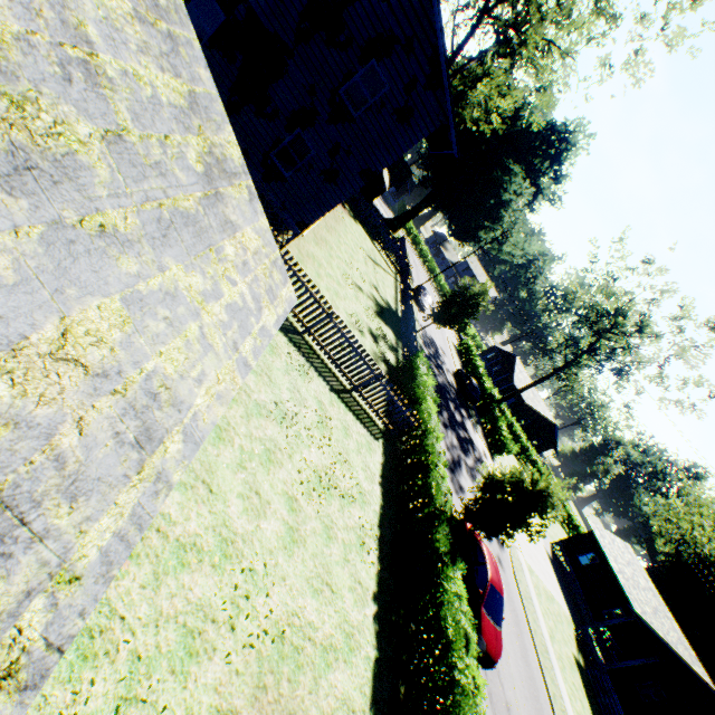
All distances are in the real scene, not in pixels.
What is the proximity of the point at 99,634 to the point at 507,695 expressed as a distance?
1546 centimetres

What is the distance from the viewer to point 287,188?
1496cm

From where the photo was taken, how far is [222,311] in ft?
8.24

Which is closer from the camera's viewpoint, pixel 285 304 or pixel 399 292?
pixel 285 304

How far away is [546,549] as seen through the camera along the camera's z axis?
34906 mm

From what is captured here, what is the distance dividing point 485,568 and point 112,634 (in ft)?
42.0

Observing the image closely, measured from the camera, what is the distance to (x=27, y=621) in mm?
1105

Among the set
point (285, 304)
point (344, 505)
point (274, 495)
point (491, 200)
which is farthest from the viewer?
point (491, 200)

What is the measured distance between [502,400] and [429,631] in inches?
1497

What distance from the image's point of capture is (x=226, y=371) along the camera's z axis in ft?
7.88

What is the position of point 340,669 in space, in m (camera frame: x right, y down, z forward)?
(-0.37, 6.68, 7.65)

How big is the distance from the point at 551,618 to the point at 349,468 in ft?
74.3

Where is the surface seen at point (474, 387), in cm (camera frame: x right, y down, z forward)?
(1197, 304, 3666)

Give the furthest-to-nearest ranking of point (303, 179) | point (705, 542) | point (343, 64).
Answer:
point (705, 542)
point (303, 179)
point (343, 64)

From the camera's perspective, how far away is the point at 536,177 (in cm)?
4909

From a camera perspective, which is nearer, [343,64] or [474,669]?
[474,669]

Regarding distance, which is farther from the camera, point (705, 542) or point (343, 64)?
point (705, 542)

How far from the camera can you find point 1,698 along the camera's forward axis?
1.01m

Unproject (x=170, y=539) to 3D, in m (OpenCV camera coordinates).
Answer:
(-3.16, 3.07, 6.04)

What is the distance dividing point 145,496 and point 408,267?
128ft

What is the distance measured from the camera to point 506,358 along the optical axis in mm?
58344

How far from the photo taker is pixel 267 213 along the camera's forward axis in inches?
656

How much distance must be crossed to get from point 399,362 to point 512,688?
50.3 feet
